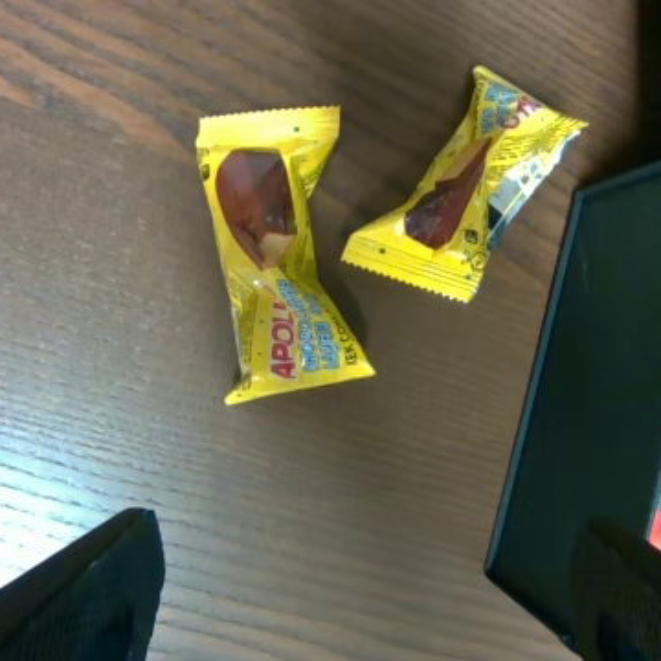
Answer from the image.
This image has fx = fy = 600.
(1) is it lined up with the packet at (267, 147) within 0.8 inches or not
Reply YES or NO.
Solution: NO
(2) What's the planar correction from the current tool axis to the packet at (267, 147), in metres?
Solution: 0.034 metres to the left; 0.037 metres up
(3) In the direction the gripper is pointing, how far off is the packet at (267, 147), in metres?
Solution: 0.151 metres
